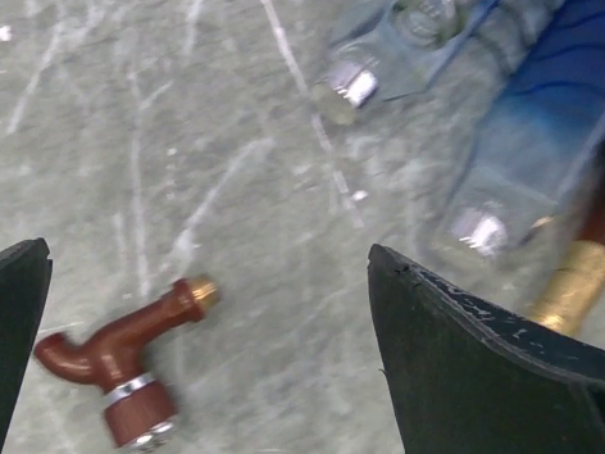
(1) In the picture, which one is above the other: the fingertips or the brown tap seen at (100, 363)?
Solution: In the picture, the fingertips are above the brown tap seen at (100, 363).
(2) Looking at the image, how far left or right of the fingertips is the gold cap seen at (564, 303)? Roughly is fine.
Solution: I'd say 0.20 meters to the right.
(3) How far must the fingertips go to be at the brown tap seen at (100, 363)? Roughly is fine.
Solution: The gap is 0.18 meters.
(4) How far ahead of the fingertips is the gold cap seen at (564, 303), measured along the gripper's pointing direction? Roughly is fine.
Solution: 0.08 meters more.
